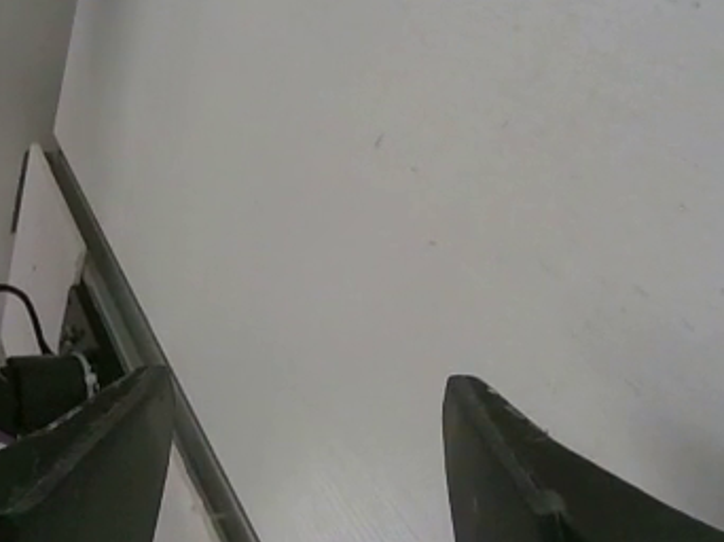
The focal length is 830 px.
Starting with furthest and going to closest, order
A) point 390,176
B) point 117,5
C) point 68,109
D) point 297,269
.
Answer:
point 68,109, point 117,5, point 297,269, point 390,176

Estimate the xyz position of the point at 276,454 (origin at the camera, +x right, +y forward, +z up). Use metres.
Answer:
(-0.041, 0.392, -0.087)

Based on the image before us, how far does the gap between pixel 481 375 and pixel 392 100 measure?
0.114 meters

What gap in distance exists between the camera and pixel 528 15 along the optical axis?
26.6 cm

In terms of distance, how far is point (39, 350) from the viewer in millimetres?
747

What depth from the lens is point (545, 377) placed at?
25.5cm

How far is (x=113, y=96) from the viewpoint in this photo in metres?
0.605

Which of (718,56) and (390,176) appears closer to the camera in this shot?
(718,56)

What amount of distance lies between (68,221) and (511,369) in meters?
0.506

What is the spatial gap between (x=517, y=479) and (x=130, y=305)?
1.641 ft

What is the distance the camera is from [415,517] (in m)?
0.304

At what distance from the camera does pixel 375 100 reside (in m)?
0.334

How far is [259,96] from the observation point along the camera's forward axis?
0.415 metres

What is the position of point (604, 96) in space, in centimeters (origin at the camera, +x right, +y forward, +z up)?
(6.9, 24.1, 5.0)

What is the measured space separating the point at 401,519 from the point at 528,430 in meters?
0.211

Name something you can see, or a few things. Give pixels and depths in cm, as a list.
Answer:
- metal rail [189, 458]: 47.3 cm

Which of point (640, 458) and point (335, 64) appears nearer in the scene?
point (640, 458)

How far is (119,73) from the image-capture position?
59.7cm
